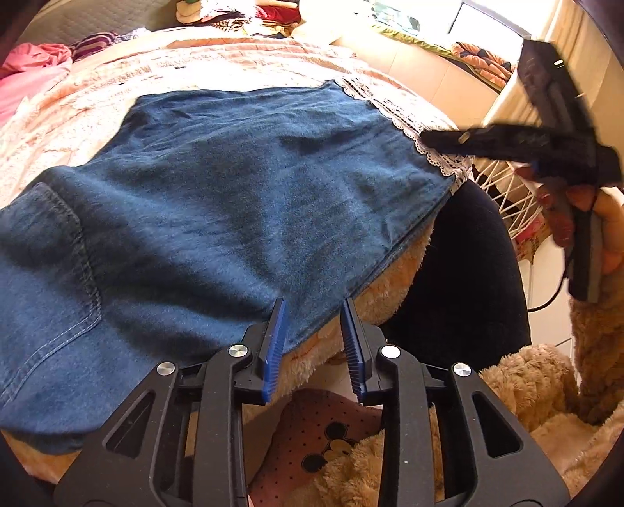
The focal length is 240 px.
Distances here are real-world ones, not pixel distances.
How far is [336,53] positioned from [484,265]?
0.652 m

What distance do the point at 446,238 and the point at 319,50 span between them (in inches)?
22.12

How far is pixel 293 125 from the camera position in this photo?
17.0 cm

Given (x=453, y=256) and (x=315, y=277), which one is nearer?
(x=315, y=277)

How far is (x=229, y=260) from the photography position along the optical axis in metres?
0.120

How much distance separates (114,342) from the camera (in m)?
0.077

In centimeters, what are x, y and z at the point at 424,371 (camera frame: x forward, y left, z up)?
(7.0, -4.0, -4.3)

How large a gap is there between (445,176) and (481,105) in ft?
4.880

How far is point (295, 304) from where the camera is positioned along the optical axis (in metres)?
0.126

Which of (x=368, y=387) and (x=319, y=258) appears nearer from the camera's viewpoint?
(x=368, y=387)

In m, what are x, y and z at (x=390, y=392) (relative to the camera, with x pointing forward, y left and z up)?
(0.064, -0.025, -0.046)

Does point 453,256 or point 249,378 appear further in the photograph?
point 453,256

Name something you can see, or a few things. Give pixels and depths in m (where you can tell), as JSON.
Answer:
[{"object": "stitched back pocket", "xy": [43, 250]}, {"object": "blue denim pants", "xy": [218, 203], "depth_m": 0.132}]

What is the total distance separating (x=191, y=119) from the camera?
15.5cm

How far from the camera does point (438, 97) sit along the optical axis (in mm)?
1215

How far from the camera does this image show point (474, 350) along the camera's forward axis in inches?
6.39

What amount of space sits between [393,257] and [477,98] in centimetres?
161.8

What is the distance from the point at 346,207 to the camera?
0.162 meters
